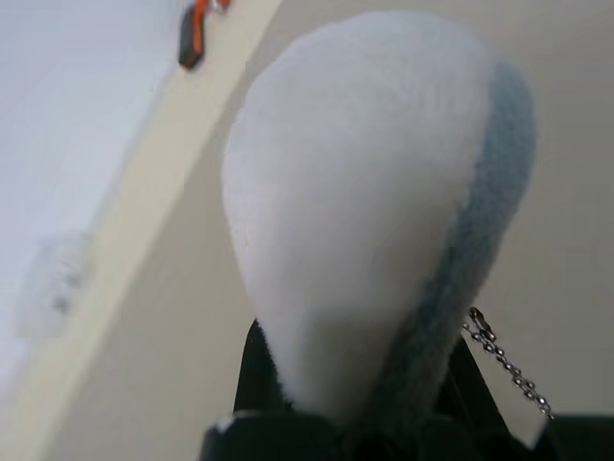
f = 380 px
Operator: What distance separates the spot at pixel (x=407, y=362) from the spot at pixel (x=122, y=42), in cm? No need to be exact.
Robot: 53 cm
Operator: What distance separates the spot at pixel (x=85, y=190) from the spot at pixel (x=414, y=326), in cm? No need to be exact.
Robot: 53 cm
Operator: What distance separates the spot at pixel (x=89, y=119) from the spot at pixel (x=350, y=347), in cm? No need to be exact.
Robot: 51 cm
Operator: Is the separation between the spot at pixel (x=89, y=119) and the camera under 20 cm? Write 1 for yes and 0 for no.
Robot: 0
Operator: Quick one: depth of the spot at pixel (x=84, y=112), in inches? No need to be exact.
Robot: 18 in
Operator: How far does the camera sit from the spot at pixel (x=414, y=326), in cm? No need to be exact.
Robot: 7 cm
